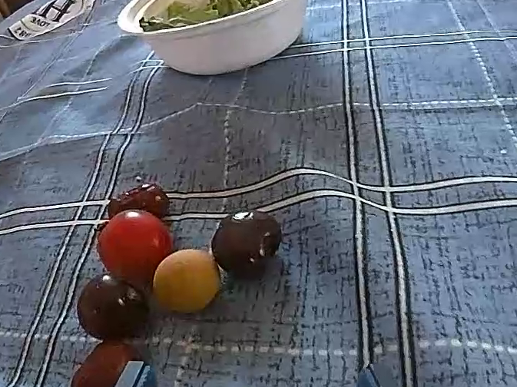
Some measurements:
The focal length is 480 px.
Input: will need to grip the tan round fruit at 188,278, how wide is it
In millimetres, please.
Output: Approximately 27 mm.
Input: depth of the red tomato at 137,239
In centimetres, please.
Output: Maybe 20.0 cm.
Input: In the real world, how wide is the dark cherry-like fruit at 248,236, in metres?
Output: 0.025 m
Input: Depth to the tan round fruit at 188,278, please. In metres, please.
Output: It's roughly 0.186 m from the lens.
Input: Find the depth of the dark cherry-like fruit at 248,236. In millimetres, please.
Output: Around 193 mm.
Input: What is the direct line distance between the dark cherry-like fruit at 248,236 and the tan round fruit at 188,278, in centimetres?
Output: I get 3.0 cm.
